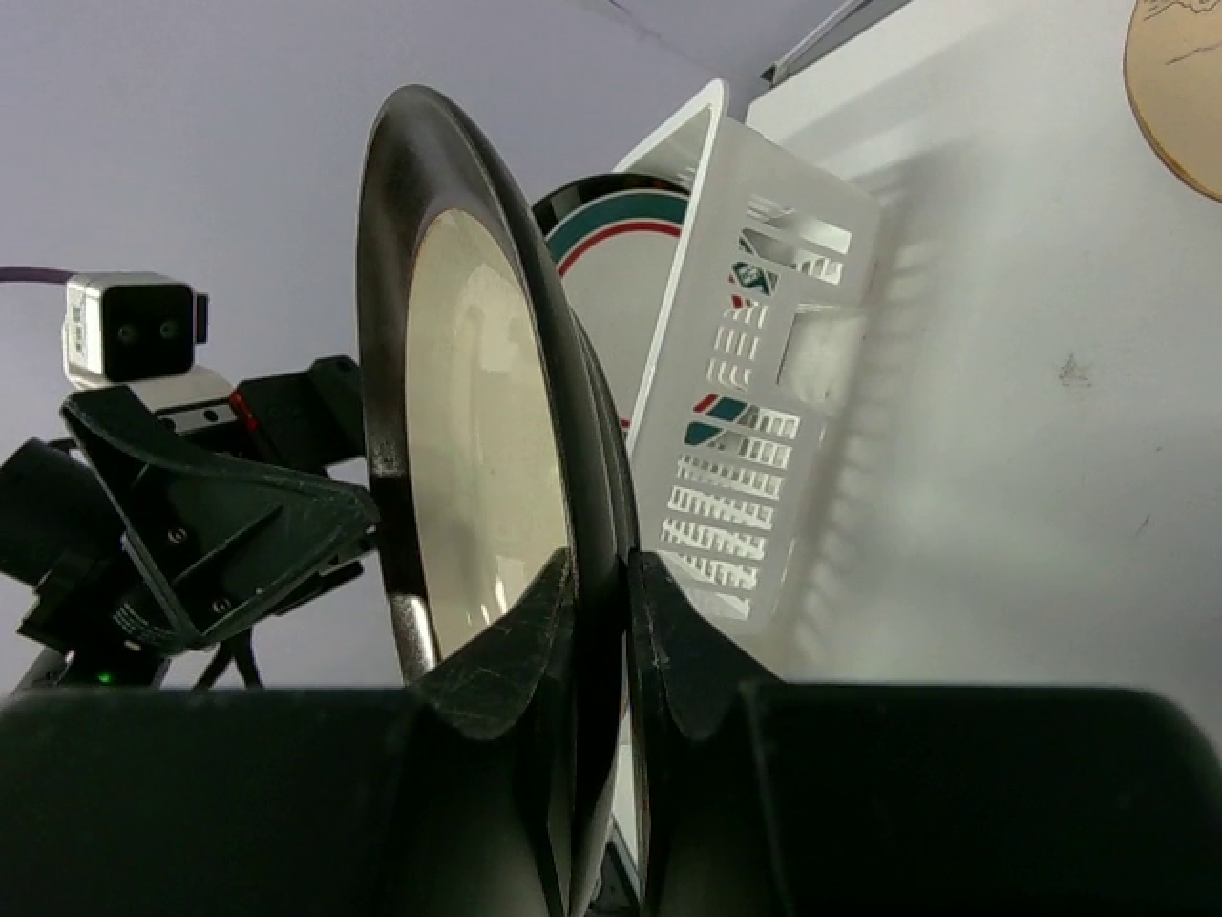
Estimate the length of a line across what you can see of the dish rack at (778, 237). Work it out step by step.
Real size ≈ 30.2 cm
Opposite edges: (746, 127), (766, 622)
Apparent size = √((766 - 746)² + (622 - 127)²) = 495 px
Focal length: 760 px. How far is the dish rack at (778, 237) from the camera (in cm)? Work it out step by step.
Depth = focal length × real size / apparent size = 760 × 30.2 / 495 = 46.4 cm
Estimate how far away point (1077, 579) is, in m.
0.30
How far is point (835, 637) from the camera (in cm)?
44.5
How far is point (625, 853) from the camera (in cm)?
64.5
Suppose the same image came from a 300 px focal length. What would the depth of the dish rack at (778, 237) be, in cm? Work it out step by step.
Depth = focal length × real size / apparent size = 300 × 30.2 / 495 = 18.3 cm
